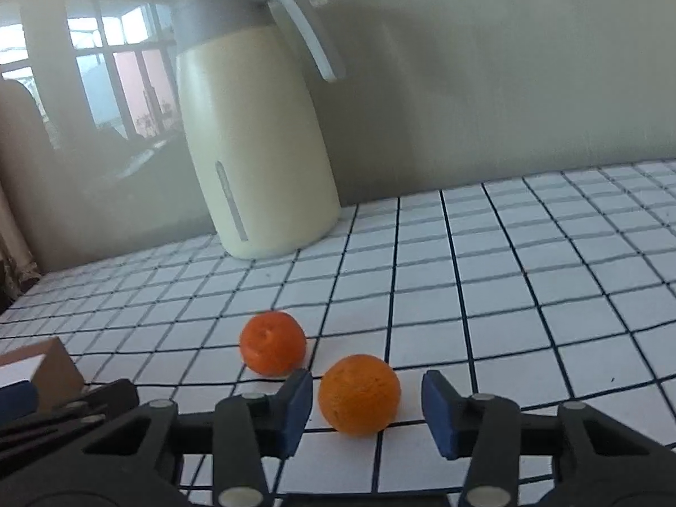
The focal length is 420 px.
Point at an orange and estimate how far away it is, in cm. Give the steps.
Location: (359, 396)
Edge pixels: (345, 434), (371, 356)
Apparent size = sqrt((371 - 345)^2 + (434 - 356)^2) = 82 px
Actual size: about 3.8 cm
Depth = focal length * actual size / apparent size = 420 * 3.8 / 82 = 19.5 cm
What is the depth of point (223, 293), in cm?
35.9
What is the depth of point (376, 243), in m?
0.38
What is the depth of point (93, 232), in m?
0.57
